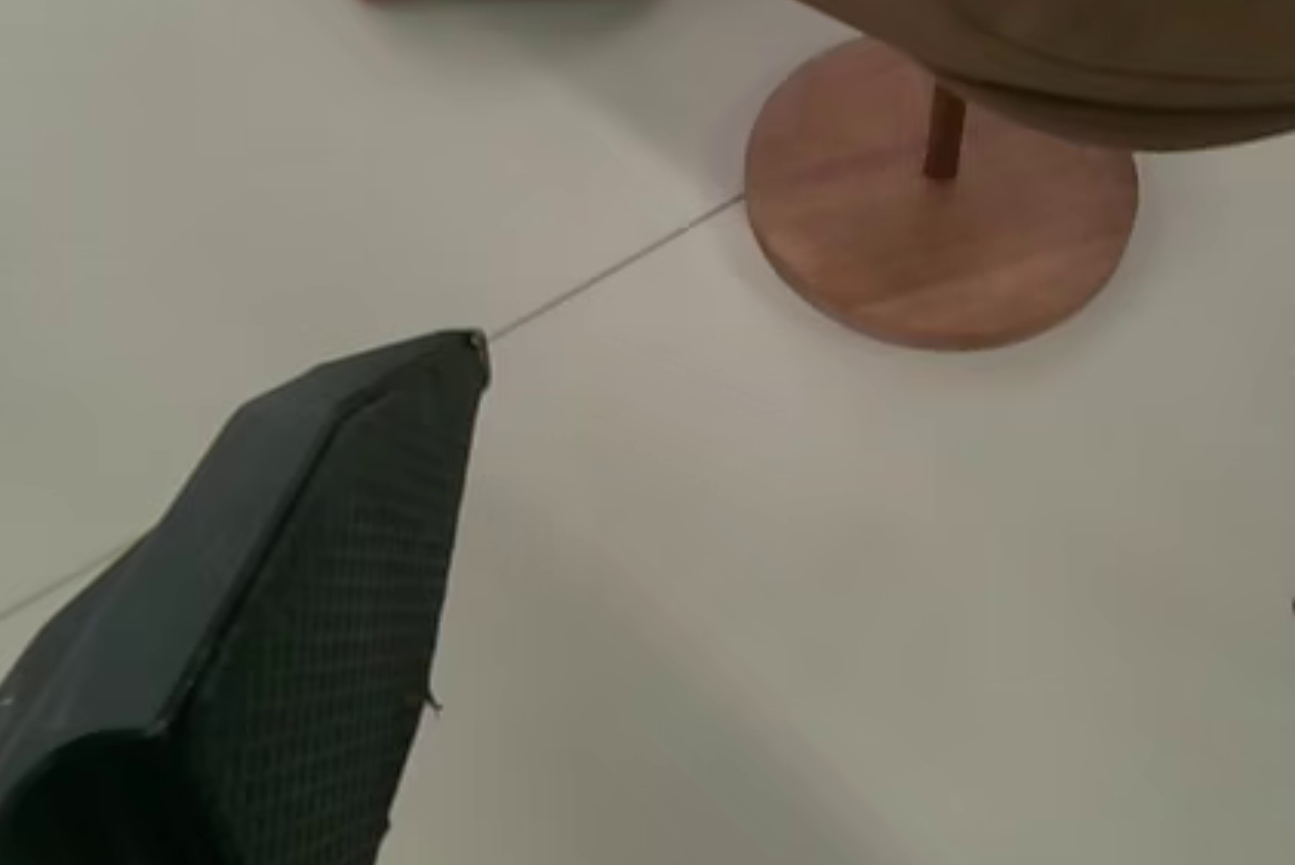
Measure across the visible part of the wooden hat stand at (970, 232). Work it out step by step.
Physical size ≈ 13.0 cm
Endpoints: (751, 135), (1100, 289)
Size in the image = √((1100 − 751)² + (289 − 135)²) = 381 px
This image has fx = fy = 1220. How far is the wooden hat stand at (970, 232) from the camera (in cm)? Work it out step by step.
Depth = focal length × physical size / size in the image = 1220 × 13.0 / 381 = 41.6 cm
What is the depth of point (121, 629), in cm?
6.1
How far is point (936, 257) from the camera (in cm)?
40.1
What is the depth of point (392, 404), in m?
0.082
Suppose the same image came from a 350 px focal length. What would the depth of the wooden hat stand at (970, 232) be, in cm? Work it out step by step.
Depth = focal length × physical size / size in the image = 350 × 13.0 / 381 = 11.9 cm
